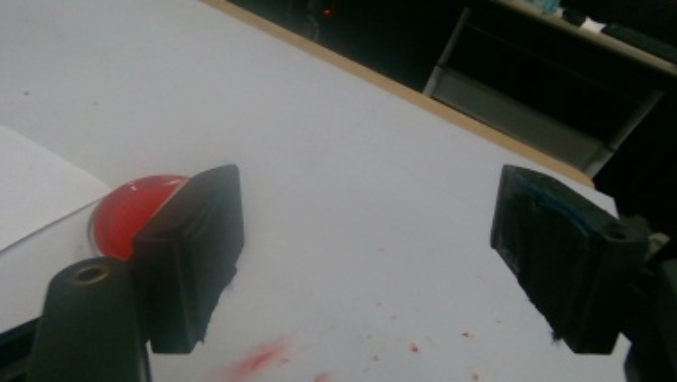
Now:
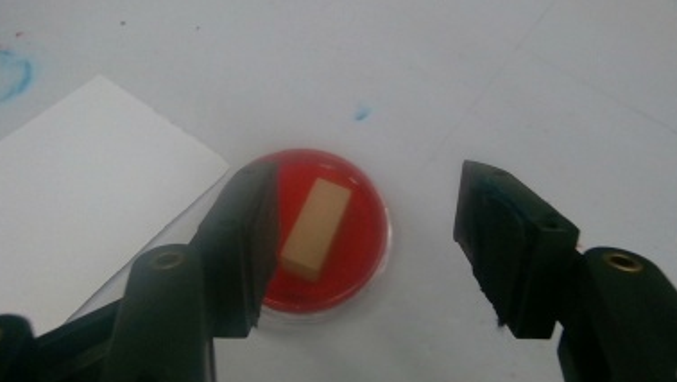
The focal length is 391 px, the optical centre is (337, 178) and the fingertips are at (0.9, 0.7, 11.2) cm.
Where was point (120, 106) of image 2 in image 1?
[15, 145]
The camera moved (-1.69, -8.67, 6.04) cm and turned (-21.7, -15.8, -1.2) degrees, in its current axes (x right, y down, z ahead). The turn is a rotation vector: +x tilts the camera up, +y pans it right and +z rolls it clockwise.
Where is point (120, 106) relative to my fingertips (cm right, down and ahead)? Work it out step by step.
Match in image 1: (15, 145)
Lens distortion: small
Corrected for the turn = (15, 145) rotated by (21.7, 15.8, 1.2) degrees = (146, -3)
Parallax in y = -3 - 106 = -109 px
Pixels from centre = -3 - 178 = -181 px
Depth = (focal length × move down - pixels from centre × move ahead) / parallax = (391 × (-8.67) - (-181) × 6.04) / (-109) = (-3389.97 - (-1093.24)) / (-109) = -2296.73 / (-109) = 21.1 cm
Right of the camera = (x - centre x) × depth / focal length = (120 - 337) × 21.1 / 391 = -11.7 cm
Down from the camera = (y - centre y) × depth / focal length = (106 - 178) × 21.1 / 391 = -3.9 cm
Offset = (right, down, depth) - fingertips = (-11.7, -3.9, 21.1) - (0.9, 0.7, 11.2) = (-12.6, -4.6, 9.9) cm
Between the fingers? no
